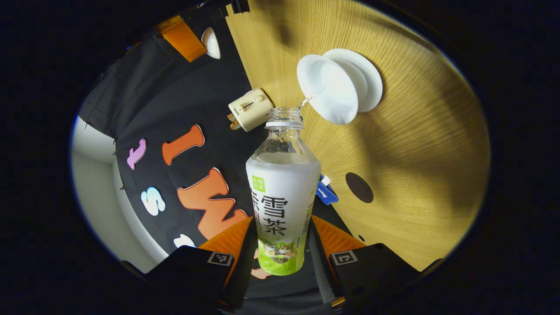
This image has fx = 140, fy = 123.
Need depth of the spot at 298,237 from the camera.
The camera is separated from the spot at 298,237 by 0.103 m.
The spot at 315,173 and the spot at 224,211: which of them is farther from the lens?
Of the spot at 315,173 and the spot at 224,211, the camera is farther from the spot at 224,211.
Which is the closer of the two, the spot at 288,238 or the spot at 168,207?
Depth-wise, of the spot at 288,238 and the spot at 168,207, the nearer is the spot at 288,238.
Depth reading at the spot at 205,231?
Measured from the camera, the spot at 205,231 is 0.557 m away.
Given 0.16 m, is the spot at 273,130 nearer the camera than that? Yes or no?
yes
